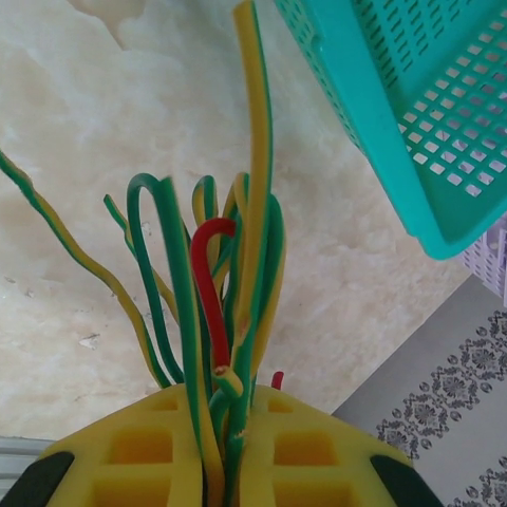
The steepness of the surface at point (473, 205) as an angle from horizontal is 76°.
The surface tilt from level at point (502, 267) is 81°.
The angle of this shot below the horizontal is 40°.
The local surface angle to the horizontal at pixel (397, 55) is 2°.
